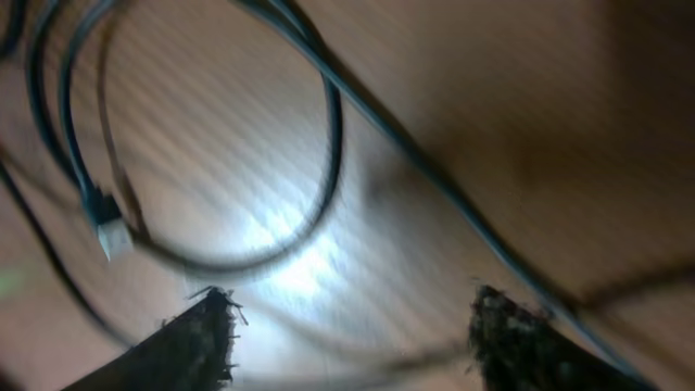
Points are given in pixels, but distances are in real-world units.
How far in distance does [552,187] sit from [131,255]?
0.203m

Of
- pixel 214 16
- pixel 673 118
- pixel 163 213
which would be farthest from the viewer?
pixel 163 213

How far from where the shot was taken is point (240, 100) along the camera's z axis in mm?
156

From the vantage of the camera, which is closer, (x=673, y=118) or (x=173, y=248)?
(x=673, y=118)

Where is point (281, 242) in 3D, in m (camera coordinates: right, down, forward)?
(-0.029, 0.023, 0.165)

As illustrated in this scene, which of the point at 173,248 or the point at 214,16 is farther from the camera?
the point at 173,248

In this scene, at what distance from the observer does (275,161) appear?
0.518 feet

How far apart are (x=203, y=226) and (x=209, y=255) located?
0.015 metres

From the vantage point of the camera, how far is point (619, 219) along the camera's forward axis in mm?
132

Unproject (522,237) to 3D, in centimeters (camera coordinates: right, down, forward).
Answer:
(7.1, 1.7, 14.0)

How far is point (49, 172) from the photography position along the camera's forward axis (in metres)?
0.188

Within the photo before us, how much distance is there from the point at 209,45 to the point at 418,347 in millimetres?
164

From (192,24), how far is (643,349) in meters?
0.231

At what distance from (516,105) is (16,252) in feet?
0.906

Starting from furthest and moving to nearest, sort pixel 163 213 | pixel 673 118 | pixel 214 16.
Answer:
pixel 163 213 > pixel 214 16 > pixel 673 118

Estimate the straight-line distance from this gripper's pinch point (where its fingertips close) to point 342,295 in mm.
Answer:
70

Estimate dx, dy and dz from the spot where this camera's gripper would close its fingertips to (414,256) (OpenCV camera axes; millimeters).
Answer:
(30, -8, 57)

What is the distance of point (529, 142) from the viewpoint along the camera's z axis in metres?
0.134

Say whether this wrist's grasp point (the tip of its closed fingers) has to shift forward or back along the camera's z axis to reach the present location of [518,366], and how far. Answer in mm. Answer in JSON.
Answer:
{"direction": "back", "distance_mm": 23}

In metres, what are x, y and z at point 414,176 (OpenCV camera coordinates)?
(0.029, -0.007, 0.146)

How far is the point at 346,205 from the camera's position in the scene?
0.154 meters

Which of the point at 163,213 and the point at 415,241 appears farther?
the point at 163,213

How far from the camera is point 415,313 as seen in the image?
15.7 cm

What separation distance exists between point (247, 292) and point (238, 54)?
0.366ft

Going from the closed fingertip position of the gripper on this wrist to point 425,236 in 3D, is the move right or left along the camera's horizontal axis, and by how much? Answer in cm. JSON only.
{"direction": "right", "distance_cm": 3.4}

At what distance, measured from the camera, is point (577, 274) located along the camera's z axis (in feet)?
0.454

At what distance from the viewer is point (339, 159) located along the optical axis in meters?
0.151
